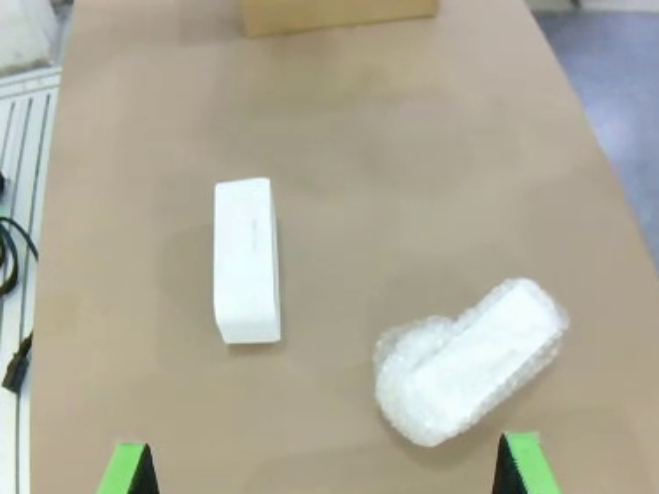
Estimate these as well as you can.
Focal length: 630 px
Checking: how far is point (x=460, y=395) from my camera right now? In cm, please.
43.3 centimetres
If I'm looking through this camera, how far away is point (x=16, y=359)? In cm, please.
65.8 centimetres
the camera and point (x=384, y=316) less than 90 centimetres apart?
yes
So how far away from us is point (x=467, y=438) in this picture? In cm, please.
49.6 centimetres
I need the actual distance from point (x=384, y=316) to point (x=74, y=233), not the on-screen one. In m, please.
0.314 metres
